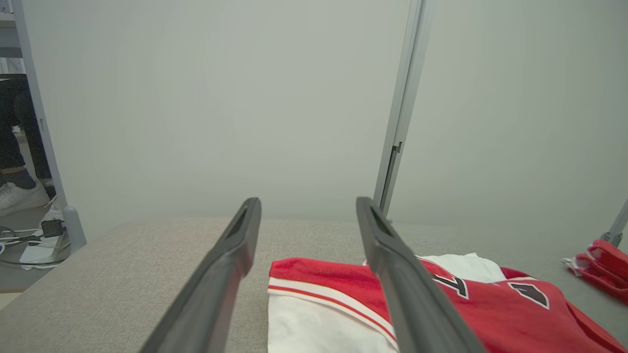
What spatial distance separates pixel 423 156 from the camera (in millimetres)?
757

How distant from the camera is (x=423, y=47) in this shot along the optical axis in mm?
651

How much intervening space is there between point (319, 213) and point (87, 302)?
23.00 inches

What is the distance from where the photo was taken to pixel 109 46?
560mm

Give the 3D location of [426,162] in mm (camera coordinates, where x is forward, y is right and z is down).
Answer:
(764, 360, -80)

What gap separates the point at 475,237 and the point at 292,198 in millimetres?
483

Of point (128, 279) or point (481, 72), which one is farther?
point (481, 72)

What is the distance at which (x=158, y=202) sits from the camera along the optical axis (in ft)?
2.314

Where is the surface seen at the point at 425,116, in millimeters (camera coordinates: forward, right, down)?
(716, 334, -213)

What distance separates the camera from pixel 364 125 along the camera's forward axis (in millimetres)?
703

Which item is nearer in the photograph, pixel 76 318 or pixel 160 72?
pixel 76 318

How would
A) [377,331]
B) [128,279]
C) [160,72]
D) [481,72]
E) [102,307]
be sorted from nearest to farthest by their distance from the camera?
[377,331], [102,307], [128,279], [160,72], [481,72]

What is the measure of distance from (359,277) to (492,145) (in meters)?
0.766

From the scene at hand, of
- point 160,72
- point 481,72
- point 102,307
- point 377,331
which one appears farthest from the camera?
point 481,72

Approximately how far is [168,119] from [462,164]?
898 mm

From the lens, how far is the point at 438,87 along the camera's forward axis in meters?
0.689

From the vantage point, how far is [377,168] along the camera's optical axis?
751 millimetres

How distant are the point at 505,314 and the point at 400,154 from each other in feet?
1.884

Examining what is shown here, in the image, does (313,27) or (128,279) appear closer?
(128,279)

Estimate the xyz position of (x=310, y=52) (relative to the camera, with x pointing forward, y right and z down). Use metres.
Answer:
(0.624, -0.011, -0.355)

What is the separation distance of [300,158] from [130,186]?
50.0 centimetres

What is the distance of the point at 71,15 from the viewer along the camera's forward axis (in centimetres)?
52.7

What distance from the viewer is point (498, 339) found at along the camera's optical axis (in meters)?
0.218
